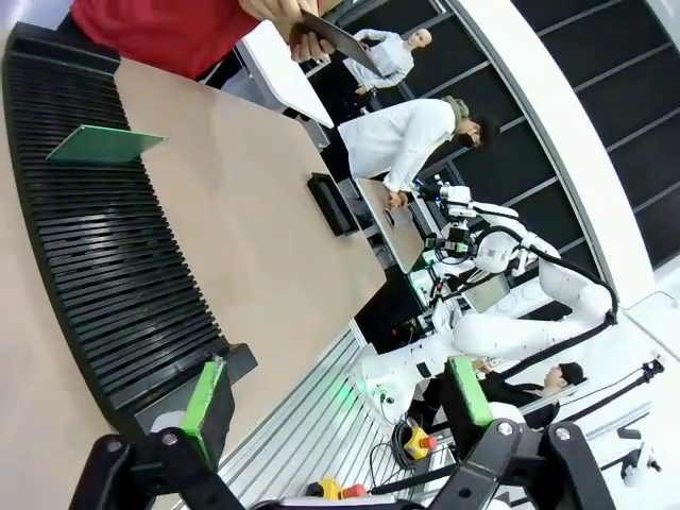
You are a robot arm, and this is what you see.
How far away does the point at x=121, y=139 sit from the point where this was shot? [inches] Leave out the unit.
13.2
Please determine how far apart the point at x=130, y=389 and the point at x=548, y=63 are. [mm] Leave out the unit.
5161
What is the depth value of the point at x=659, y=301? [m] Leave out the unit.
3.534
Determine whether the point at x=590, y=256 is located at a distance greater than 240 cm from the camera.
Yes
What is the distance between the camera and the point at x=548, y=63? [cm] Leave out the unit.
381.9
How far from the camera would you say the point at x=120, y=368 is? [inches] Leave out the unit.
11.2
